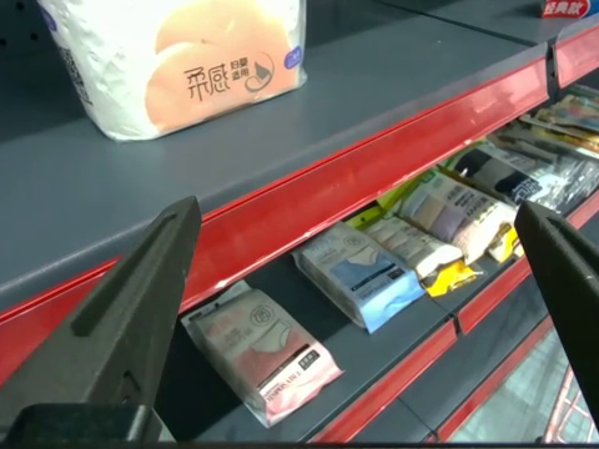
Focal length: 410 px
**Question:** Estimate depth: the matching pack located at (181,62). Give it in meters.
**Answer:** The matching pack located at (181,62) sits 0.256 m from the camera.

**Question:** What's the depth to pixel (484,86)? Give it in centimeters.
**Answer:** The camera sees pixel (484,86) at a depth of 32.5 cm.

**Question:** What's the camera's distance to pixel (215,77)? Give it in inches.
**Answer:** Seen from the camera, pixel (215,77) lies at a depth of 10.7 in.

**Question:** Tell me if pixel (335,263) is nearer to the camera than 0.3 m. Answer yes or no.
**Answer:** no

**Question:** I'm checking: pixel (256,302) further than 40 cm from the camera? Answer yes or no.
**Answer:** yes

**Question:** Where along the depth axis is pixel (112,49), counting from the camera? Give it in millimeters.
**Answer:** From where the picture was taken, pixel (112,49) is about 236 mm away.

